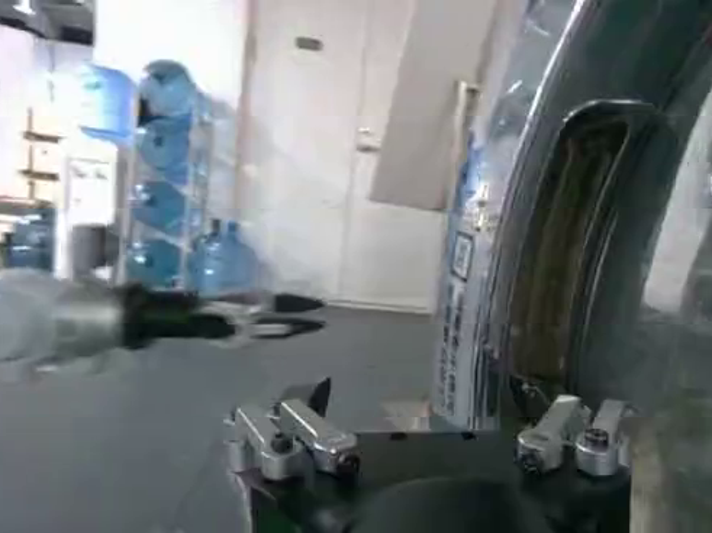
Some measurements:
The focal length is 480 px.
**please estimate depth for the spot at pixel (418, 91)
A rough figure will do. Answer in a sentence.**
Seen from the camera, the spot at pixel (418, 91) lies at a depth of 135 cm.

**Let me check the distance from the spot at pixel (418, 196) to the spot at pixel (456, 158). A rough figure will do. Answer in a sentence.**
The 3D distance between the spot at pixel (418, 196) and the spot at pixel (456, 158) comes to 16 cm.

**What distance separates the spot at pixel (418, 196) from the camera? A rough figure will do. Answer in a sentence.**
The camera is separated from the spot at pixel (418, 196) by 144 cm.

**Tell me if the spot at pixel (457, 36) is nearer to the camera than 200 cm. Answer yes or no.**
yes

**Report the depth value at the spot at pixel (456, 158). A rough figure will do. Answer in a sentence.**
In camera coordinates, the spot at pixel (456, 158) has a depth of 143 cm.

